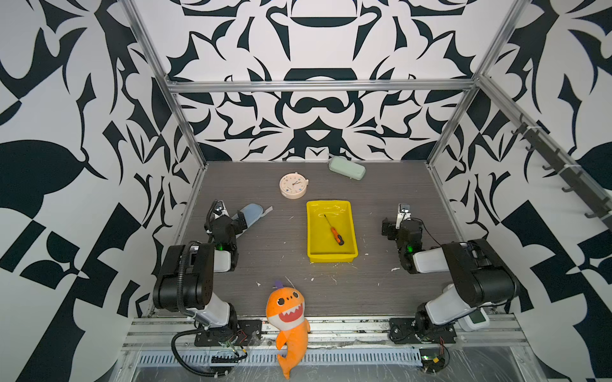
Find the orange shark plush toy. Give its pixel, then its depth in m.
(285, 307), 0.715 m
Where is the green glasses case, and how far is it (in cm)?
(355, 171), 116.8 cm
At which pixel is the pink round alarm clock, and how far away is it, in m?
(293, 186), 1.107 m
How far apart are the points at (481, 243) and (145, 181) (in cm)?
101.8
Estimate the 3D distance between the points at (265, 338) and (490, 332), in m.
0.704
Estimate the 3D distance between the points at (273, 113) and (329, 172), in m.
0.380
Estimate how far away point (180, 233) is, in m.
1.038
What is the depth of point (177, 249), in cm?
51.2
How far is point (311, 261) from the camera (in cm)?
89.2
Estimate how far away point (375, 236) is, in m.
0.962
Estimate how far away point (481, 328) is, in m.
0.740
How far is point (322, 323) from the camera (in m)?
0.780
